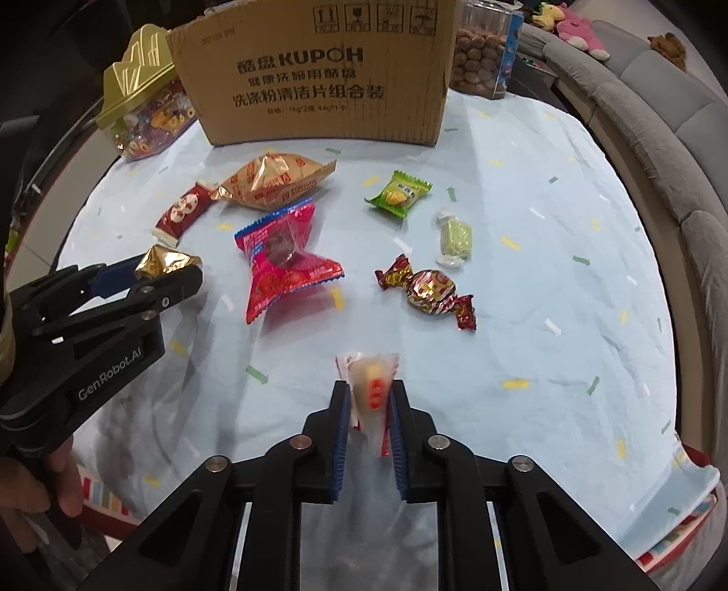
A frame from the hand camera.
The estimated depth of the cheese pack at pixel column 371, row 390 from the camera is 116 mm.
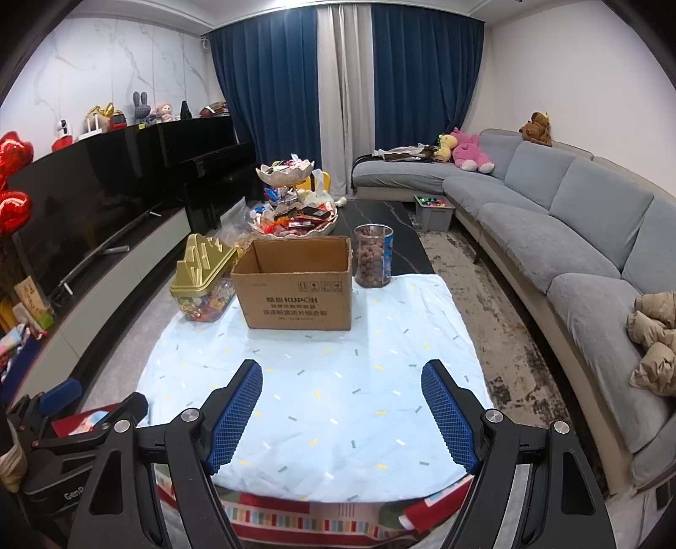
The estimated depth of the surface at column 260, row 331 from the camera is 554 mm.
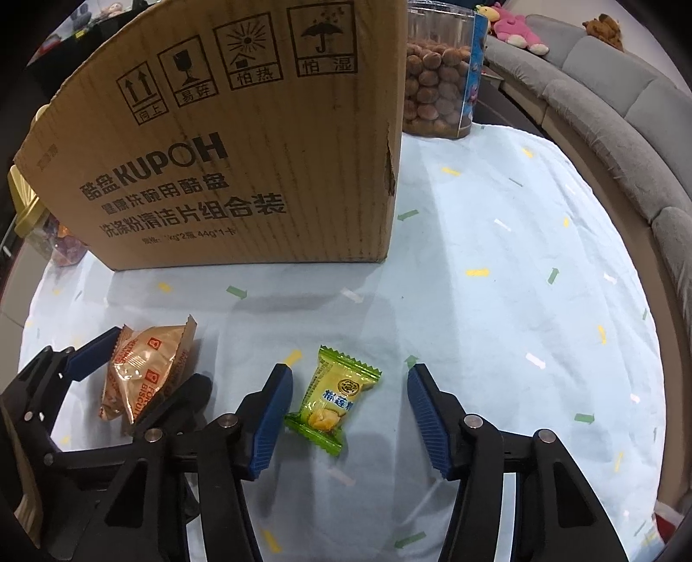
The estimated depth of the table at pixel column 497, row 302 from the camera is 136 mm.
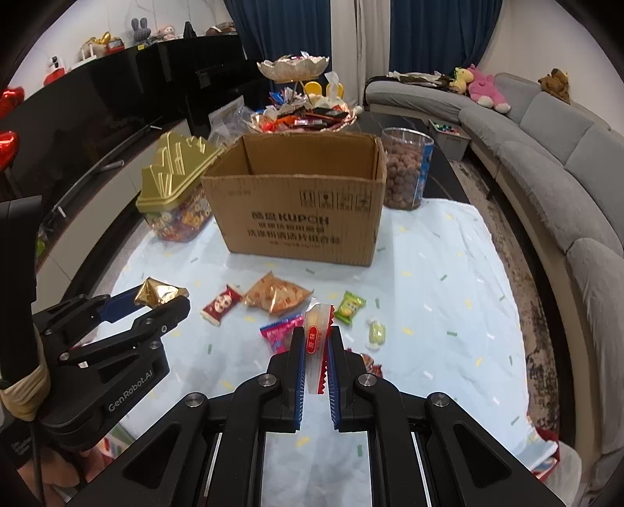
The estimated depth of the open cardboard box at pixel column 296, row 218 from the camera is 298 mm.
